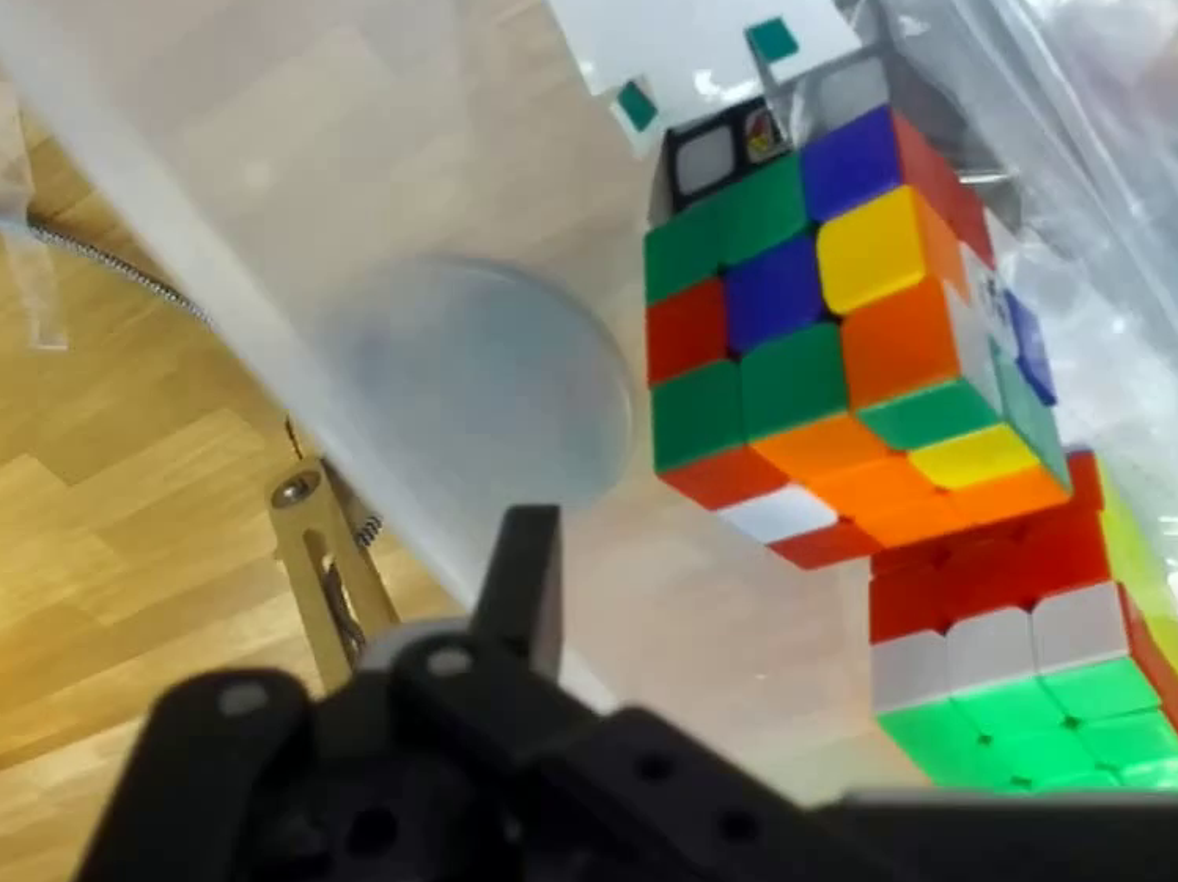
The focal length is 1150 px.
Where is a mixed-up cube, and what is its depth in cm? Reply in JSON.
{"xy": [845, 351], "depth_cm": 18.4}
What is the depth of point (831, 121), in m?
0.220
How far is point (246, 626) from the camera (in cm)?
62.7
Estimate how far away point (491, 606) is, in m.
0.128
